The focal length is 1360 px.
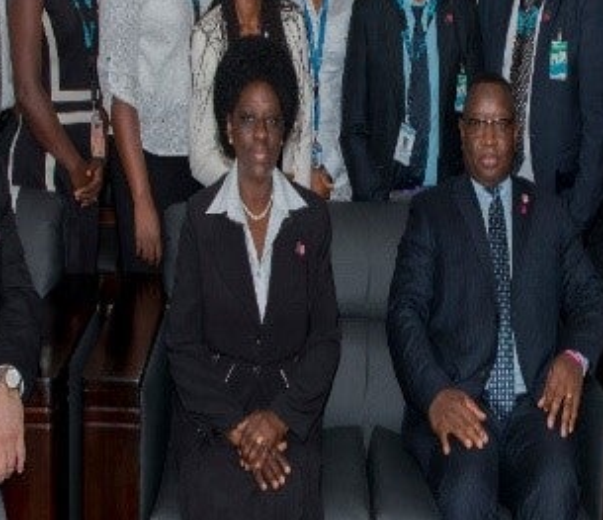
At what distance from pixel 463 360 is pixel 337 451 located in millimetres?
438

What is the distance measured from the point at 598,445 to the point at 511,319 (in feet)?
1.35

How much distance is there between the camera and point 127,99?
4.14 meters

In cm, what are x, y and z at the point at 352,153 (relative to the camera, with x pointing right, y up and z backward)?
(16, 33, -426)

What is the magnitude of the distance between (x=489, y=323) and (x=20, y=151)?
5.78ft

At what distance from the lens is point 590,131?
4.11 m

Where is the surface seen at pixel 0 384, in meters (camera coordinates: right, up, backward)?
(-0.68, -0.28, -3.17)

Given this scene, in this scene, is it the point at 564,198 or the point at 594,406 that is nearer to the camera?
the point at 594,406

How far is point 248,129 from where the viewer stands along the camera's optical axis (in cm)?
348

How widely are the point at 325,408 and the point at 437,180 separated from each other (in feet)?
3.12

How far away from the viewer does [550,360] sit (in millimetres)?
3547

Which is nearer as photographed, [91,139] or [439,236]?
[439,236]

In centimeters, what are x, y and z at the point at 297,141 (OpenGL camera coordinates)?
(-1, 35, -400)

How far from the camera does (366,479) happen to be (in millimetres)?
3550

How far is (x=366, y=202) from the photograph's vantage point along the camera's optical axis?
400cm

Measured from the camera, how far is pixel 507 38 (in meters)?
4.32

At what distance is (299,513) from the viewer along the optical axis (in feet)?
10.7

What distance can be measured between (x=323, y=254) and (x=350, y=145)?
82 cm

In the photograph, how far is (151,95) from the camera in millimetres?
4154

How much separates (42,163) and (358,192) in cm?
103
